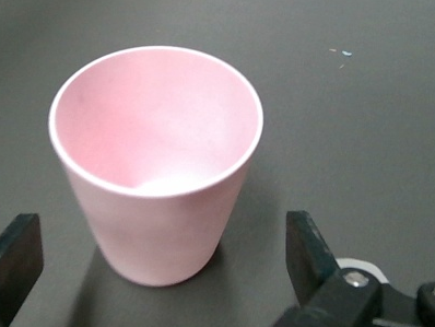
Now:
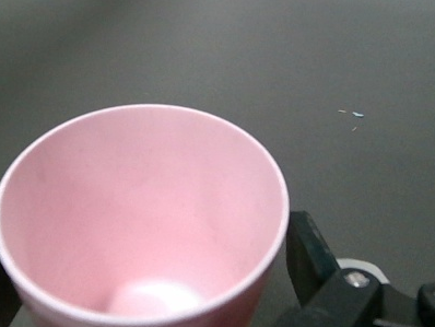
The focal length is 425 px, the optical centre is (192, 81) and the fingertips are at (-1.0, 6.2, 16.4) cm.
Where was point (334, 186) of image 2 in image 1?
[317, 115]
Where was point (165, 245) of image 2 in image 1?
[174, 156]
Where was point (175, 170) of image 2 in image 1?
[183, 99]
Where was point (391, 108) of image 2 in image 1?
[378, 48]
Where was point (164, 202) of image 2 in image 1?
[174, 123]
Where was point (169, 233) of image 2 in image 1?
[178, 147]
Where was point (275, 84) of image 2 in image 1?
[275, 24]
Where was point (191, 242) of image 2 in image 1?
[194, 154]
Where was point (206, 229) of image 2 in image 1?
[205, 144]
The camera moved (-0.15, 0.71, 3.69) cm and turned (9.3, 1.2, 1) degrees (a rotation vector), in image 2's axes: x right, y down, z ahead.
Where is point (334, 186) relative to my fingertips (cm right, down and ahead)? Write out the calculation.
Same point in image 1: (317, 115)
Lens distortion: small
With the camera's turn undone = (317, 115) rotated by (-9.3, -1.2, -1) degrees = (312, 183)
Parallax in x = 312 − 334 = -22 px
Pixels from centre = 312 − 192 = 120 px
Depth = (focal length × move right − pixels from centre × move ahead) / parallax = (425 × (-0.15) − 120 × 3.69) / (-22) = (-63.75 − 442.8) / (-22) = -506.55 / (-22) = 23.0 cm
Right of the camera = (x − centre x) × depth / focal length = (334 − 192) × 23.0 / 425 = 7.7 cm
Down from the camera = (y − centre y) × depth / focal length = (186 − 81) × 23.0 / 425 = 5.7 cm
From the fingertips = (right, down, depth) − fingertips = (7.7, 5.7, 23.0) − (-1.0, 6.2, 16.4) = (8.7, -0.5, 6.6) cm
Between the fingers? no
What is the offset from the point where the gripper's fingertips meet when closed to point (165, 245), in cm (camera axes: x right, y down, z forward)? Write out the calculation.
Same point in image 1: (174, 156)
Lens distortion: small
With the camera's turn undone = (174, 156) rotated by (-9.3, -1.2, -1) degrees = (166, 230)
Parallax in y = 230 − 245 = -15 px
Pixels from centre = 230 − 81 = 149 px
Depth = (focal length × move down − pixels from centre × move ahead) / parallax = (425 × 0.71 − 149 × 3.69) / (-15) = (301.75 − 549.81) / (-15) = -248.06 / (-15) = 16.5 cm
Right of the camera = (x − centre x) × depth / focal length = (165 − 192) × 16.5 / 425 = -1.0 cm
Down from the camera = (y − centre y) × depth / focal length = (245 − 81) × 16.5 / 425 = 6.4 cm
From the fingertips = (right, down, depth) − fingertips = (-1.0, 6.4, 16.5) − (-1.0, 6.2, 16.4) = (0.0, 0.2, 0.1) cm
Between the fingers? yes
